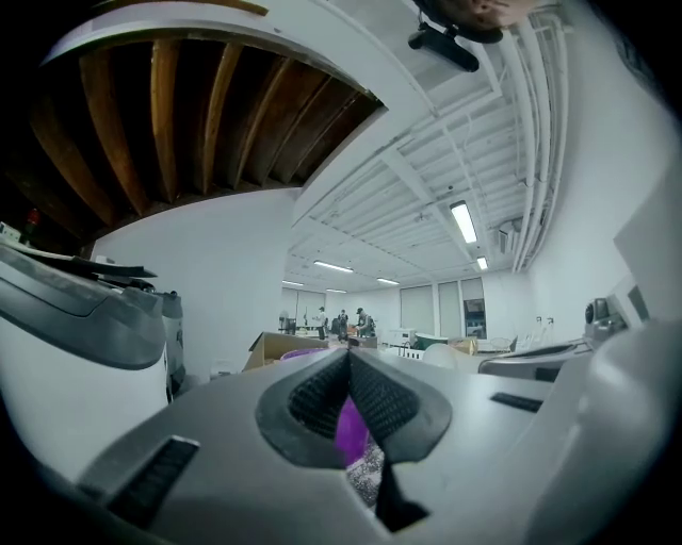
(1) Find the real distance, not the image one, between the point at (455, 243) and the point at (245, 174). Give it in m.
Solution: 3.76 meters
(2) From this vantage point, how far off is the point at (198, 263) (m)?
Solution: 1.04 meters
(3) Report the depth value at the point at (423, 185). Give it in m.
Solution: 1.63 meters
(4) depth check: the point at (455, 243) beyond the point at (245, 174)? Write 1 for yes and 0 for no.
Solution: 1
